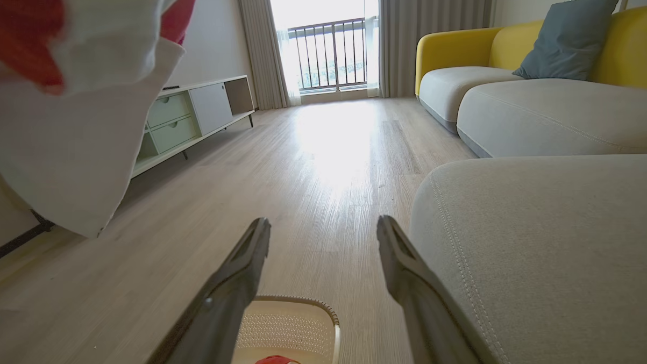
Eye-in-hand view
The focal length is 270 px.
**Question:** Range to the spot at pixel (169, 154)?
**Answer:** 154.9 centimeters

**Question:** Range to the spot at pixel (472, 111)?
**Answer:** 133.8 centimeters

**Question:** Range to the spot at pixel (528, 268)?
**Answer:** 27.7 centimeters

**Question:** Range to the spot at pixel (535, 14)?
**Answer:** 206.4 centimeters

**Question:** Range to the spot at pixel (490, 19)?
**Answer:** 281.6 centimeters

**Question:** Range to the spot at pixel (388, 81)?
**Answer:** 323.1 centimeters

